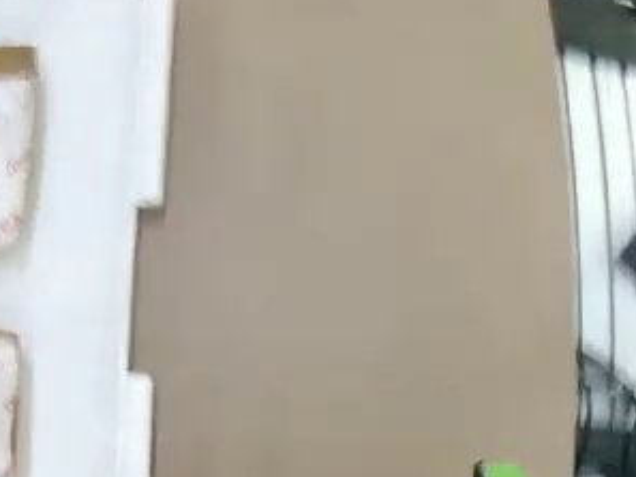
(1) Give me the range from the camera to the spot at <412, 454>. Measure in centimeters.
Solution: 43.7 centimeters
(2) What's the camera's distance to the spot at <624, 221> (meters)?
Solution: 0.625 meters
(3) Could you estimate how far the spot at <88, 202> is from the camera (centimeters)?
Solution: 44.7 centimeters
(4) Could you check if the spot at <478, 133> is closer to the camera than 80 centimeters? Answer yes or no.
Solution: yes
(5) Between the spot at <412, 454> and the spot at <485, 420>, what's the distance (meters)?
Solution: 0.048 meters
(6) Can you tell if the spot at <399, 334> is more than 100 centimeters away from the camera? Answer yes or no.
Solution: no
